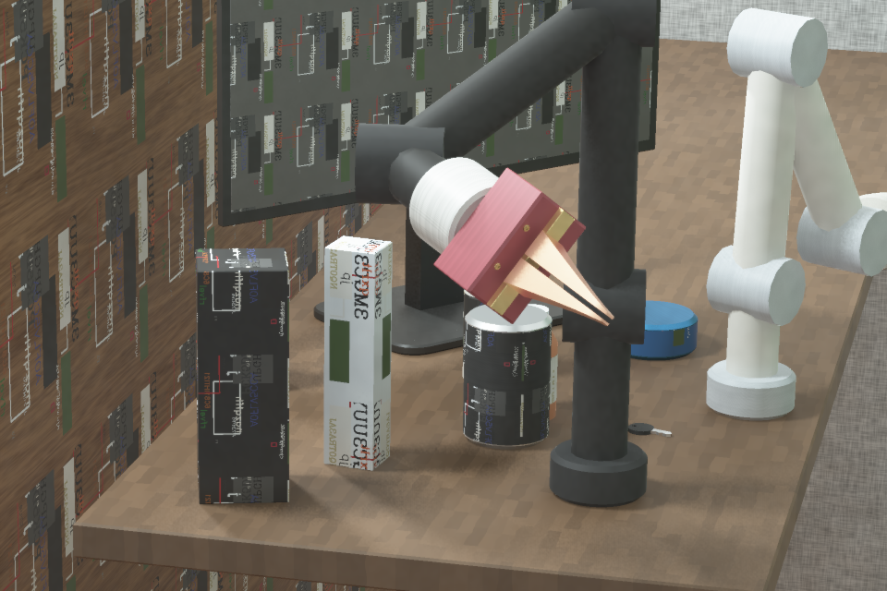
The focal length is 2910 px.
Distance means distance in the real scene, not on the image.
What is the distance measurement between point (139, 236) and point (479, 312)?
559 millimetres

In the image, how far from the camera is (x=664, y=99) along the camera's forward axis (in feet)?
12.29

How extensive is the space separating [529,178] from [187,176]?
1.543 feet

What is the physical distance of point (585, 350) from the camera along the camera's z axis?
7.625 ft

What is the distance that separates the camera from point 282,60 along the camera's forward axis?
2631mm

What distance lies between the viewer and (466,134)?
220.2cm

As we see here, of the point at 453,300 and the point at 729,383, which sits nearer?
the point at 729,383

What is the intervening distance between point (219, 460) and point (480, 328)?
263 millimetres

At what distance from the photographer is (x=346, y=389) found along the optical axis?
7.882ft

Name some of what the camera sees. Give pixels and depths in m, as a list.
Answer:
- can (506,378): 2.448 m
- key (646,429): 2.513 m

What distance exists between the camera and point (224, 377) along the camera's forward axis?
2.31m

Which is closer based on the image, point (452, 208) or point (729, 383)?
point (452, 208)

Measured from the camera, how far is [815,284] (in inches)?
116.34

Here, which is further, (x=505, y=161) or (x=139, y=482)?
(x=505, y=161)

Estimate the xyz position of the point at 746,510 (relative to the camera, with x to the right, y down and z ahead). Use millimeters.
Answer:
(244, 173, 2343)

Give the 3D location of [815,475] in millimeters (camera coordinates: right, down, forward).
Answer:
(542, 262, 4243)

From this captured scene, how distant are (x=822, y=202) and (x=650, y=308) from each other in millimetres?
265

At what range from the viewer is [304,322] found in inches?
110.43
